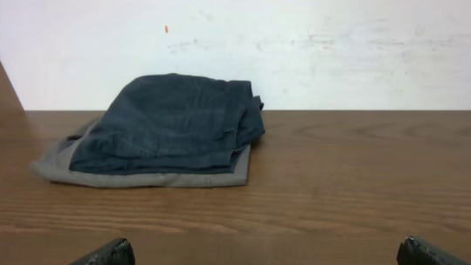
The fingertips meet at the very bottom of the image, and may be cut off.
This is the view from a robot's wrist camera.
the black garment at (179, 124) left-right relation to gripper: left
gripper approach distance the black garment: 35.4 cm
